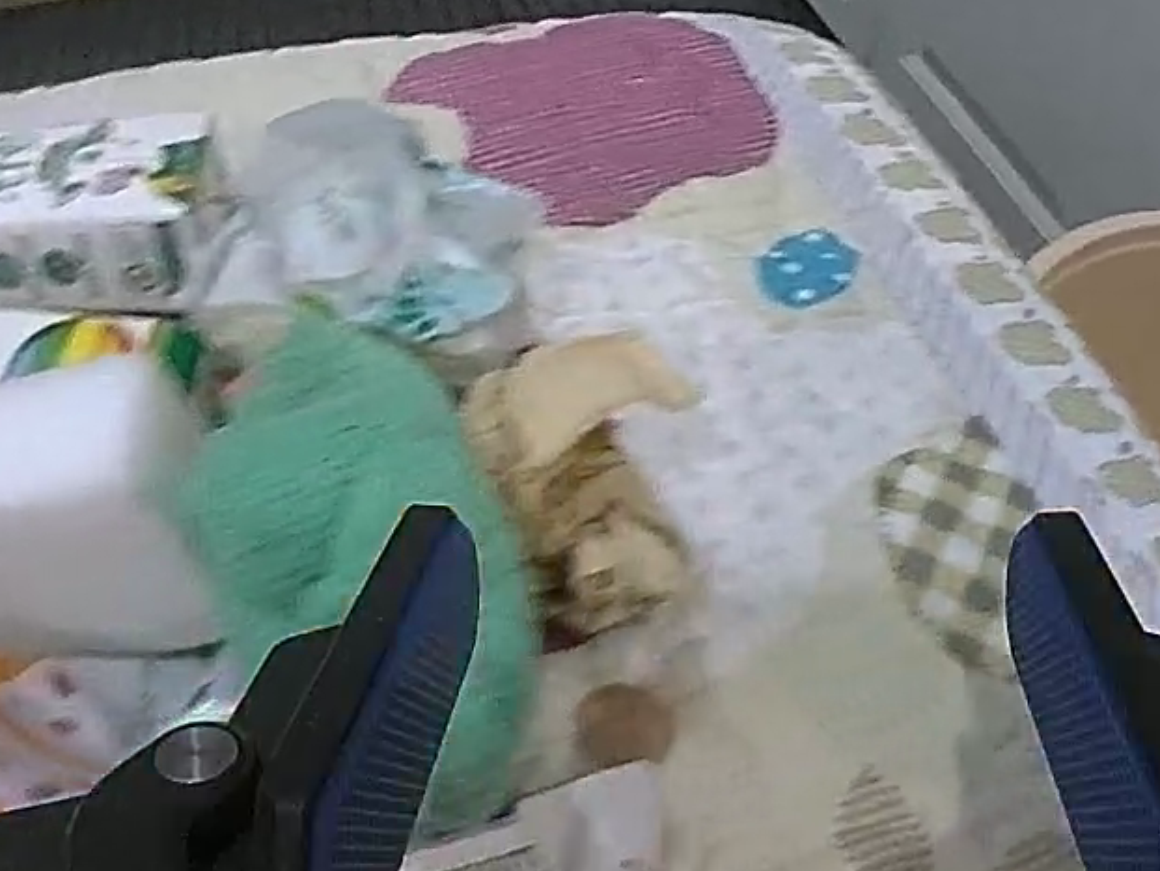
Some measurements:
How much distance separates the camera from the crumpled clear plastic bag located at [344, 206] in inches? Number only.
10.1
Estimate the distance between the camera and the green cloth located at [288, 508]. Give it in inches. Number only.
6.4
